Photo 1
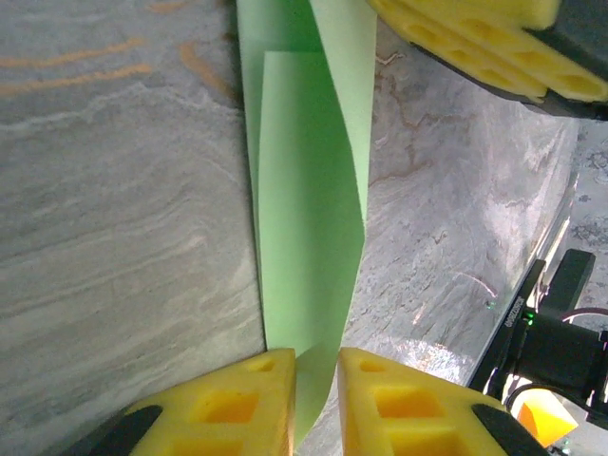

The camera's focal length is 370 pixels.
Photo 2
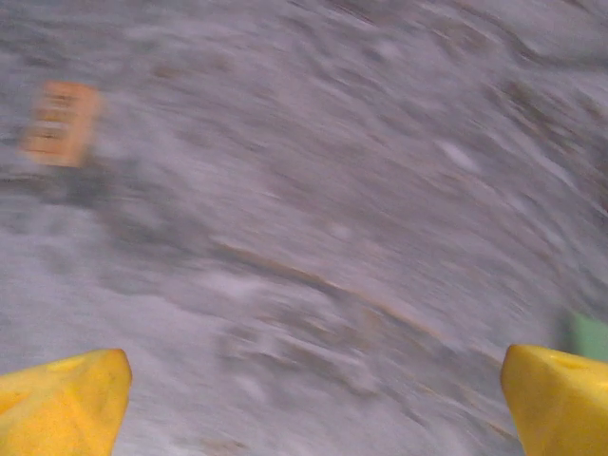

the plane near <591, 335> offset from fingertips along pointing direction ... 0.130 meters
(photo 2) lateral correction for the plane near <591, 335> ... Right
